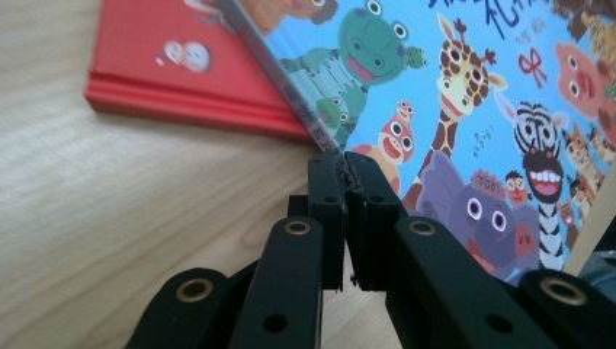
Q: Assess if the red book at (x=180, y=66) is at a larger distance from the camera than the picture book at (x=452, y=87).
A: no
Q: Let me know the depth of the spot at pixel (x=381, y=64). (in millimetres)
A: The depth is 123 millimetres.
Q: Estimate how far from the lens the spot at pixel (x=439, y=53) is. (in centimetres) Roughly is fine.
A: 15 centimetres or so.
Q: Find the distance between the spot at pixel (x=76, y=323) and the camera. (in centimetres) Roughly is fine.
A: 9 centimetres or so.
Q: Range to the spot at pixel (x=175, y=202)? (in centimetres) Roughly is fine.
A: About 10 centimetres from the camera.
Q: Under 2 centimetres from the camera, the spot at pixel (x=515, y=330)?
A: no
